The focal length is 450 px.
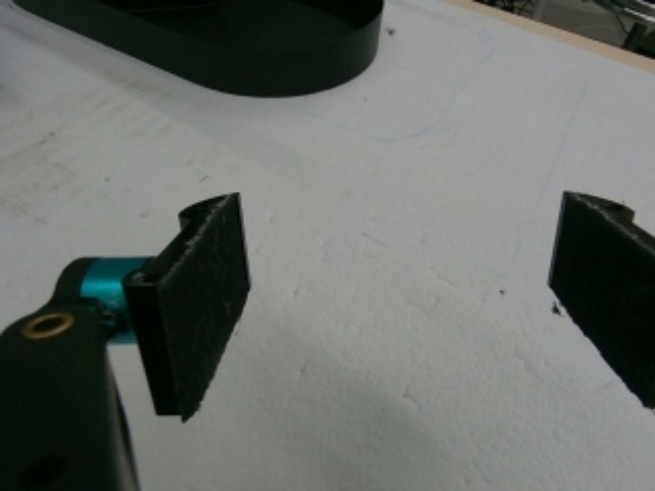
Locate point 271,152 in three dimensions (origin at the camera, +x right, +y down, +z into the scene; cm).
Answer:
(-2.9, -4.9, 23.7)

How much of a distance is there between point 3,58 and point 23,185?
0.122 meters

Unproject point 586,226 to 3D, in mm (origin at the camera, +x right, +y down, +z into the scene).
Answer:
(57, -4, 94)

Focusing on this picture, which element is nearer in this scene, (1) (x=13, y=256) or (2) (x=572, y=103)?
(1) (x=13, y=256)

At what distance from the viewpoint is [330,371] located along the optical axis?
0.529ft

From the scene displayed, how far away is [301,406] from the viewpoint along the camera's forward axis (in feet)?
0.503

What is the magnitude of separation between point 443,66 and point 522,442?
0.248 meters

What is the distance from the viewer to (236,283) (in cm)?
11.1

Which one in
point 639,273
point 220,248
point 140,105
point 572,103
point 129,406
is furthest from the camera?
point 572,103

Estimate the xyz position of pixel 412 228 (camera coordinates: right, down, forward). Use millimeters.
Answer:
(40, -8, 206)

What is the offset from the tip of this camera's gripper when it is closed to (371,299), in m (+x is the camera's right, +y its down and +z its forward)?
(0.000, 0.016, 0.070)

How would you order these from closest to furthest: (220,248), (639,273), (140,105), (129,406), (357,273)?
1. (639,273)
2. (220,248)
3. (129,406)
4. (357,273)
5. (140,105)

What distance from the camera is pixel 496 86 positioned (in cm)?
28.9

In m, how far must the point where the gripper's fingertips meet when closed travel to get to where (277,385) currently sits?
0.072

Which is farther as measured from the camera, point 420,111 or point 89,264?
point 420,111

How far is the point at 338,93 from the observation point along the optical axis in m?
0.276

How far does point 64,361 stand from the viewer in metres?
0.063

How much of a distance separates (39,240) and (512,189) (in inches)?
8.69

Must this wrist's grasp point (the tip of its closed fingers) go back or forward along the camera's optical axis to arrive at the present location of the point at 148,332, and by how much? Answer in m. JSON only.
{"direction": "back", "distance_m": 0.034}

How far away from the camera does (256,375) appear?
0.524 ft

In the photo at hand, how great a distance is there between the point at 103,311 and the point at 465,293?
142 millimetres

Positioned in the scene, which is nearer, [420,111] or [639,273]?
[639,273]

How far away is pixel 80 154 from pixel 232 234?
16.5 centimetres

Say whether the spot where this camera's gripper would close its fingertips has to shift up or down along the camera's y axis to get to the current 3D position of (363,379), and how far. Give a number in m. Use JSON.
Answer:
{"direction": "down", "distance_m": 0.042}

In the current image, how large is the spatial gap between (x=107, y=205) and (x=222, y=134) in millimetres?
70

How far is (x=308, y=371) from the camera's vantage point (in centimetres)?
16.1

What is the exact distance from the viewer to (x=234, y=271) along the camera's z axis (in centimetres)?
11.0
